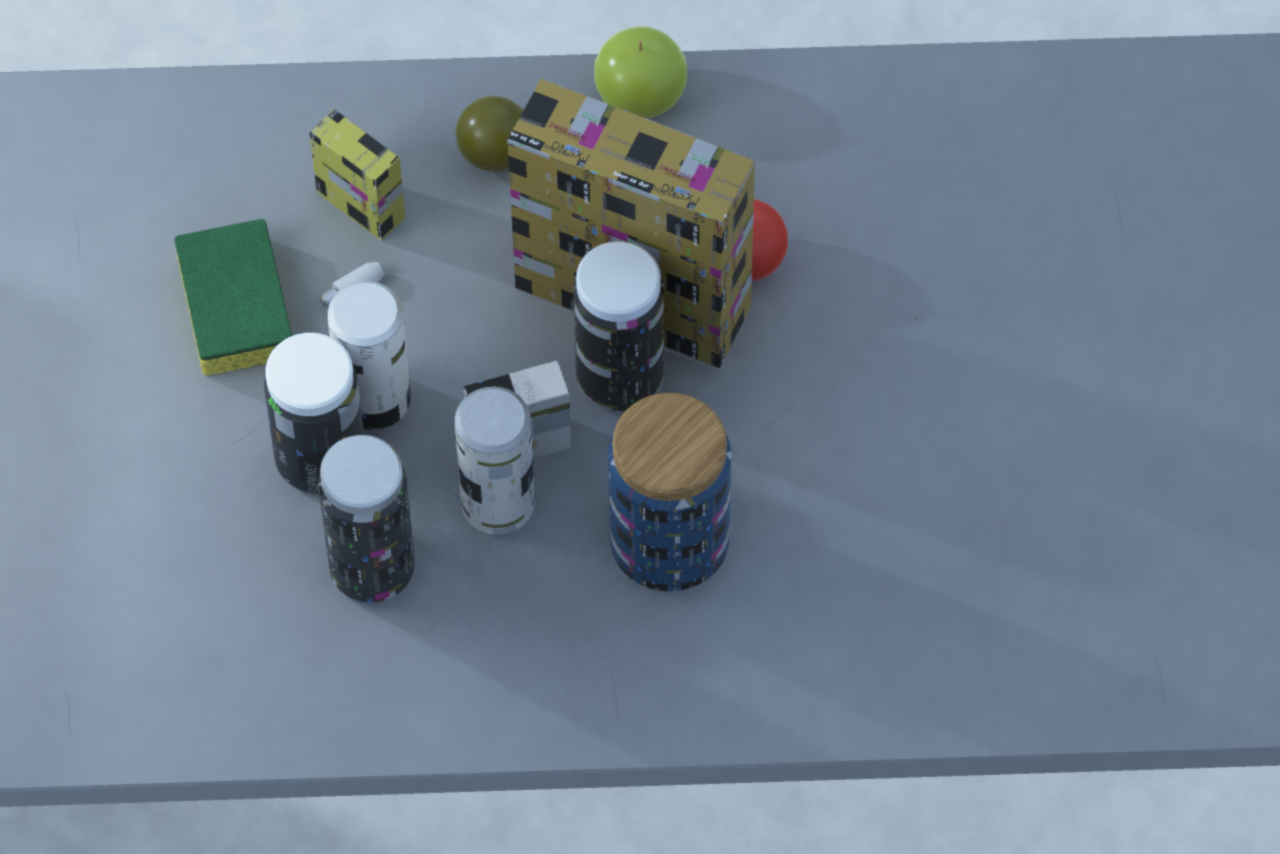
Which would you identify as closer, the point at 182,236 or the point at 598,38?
the point at 182,236

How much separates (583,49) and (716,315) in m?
1.12

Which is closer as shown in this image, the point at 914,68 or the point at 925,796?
the point at 914,68

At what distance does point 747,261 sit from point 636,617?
0.888 ft

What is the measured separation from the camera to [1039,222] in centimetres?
377.9

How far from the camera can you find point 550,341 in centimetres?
373.3

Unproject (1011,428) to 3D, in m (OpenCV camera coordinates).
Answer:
(0.270, 0.001, 3.697)

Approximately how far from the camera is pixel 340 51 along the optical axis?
186.65 inches

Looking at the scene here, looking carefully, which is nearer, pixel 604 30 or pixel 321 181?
pixel 321 181

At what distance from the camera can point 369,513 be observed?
3510 millimetres

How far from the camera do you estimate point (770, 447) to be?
3691mm

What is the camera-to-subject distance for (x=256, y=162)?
3.81m

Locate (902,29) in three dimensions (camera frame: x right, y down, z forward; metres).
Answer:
(0.245, -0.371, 4.749)

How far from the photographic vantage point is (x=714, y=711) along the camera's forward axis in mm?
3592

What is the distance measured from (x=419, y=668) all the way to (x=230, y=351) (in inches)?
11.05

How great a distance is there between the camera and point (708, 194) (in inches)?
139.61

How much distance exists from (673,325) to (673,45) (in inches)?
9.08
